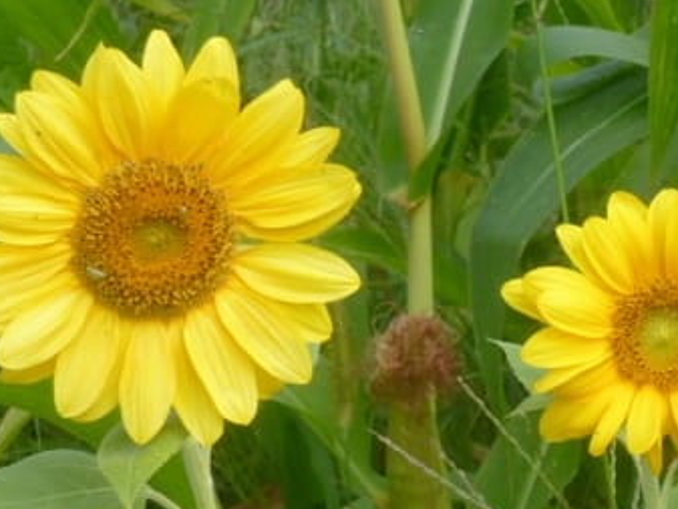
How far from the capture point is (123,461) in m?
0.66

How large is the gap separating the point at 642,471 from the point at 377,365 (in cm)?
25

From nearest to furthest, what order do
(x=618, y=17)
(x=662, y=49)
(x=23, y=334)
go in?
(x=23, y=334)
(x=662, y=49)
(x=618, y=17)

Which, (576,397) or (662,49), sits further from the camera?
(662,49)

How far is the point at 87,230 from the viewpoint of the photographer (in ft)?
2.19

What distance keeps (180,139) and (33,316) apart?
3.3 inches

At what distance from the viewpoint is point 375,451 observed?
4.46 ft

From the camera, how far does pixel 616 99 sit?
117 centimetres

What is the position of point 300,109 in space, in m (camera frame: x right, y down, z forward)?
(-0.01, -0.05, 0.67)

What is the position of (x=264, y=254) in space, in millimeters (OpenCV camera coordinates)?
(-28, 0, 681)

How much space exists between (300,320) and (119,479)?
0.29ft

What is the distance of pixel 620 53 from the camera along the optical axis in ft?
3.69

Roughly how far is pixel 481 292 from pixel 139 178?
0.46m

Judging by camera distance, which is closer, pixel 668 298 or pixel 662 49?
pixel 668 298

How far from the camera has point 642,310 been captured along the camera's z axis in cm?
75

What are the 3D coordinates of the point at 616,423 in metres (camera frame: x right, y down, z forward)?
(0.11, 0.07, 0.74)

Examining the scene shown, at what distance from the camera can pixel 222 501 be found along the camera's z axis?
1.41 m

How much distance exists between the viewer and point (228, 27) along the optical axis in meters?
1.23

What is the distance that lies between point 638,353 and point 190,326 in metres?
0.20

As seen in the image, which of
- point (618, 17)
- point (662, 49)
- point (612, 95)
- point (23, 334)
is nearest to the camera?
point (23, 334)

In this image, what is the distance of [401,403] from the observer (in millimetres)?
1008

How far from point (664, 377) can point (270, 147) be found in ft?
0.66
